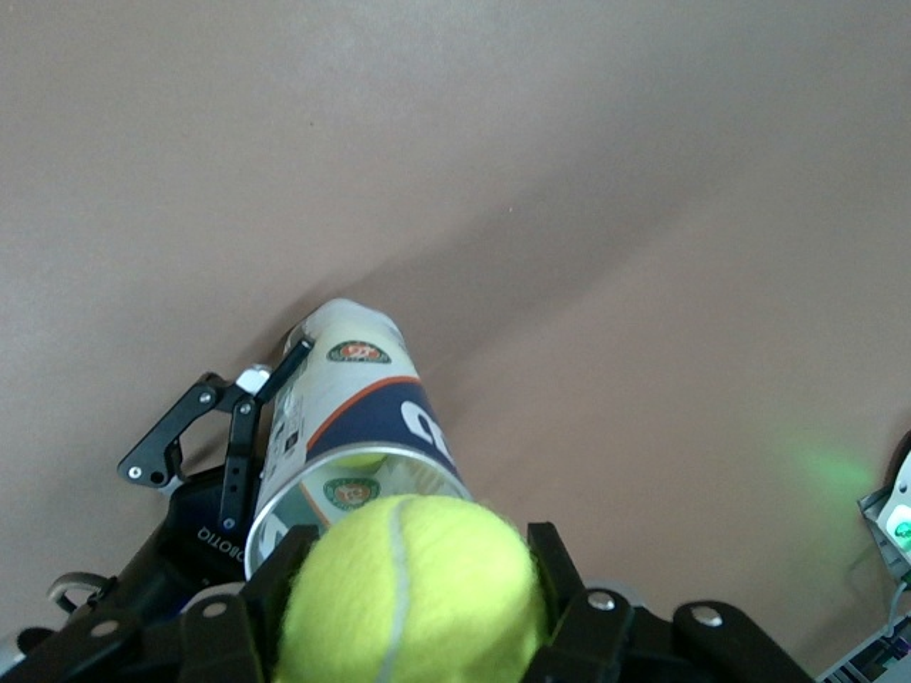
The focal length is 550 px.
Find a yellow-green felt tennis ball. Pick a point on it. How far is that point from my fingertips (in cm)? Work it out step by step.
Where the fingertips would meet: at (422, 544), depth ~ 16.4 cm
Yellow-green felt tennis ball: at (406, 591), depth ~ 10.3 cm
Forward = object depth - fingertip depth = 10.3 - 16.4 = -6.1 cm
Right of the fingertips ~ 0.1 cm
Down from the fingertips ~ -1.3 cm
Straight-line distance = sqrt(forward**2 + right**2 + down**2) = sqrt((-6.1)**2 + 0.1**2 + (-1.3)**2) = 6.2 cm
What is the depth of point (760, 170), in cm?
40.2
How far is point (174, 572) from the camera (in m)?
0.251
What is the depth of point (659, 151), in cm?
37.8
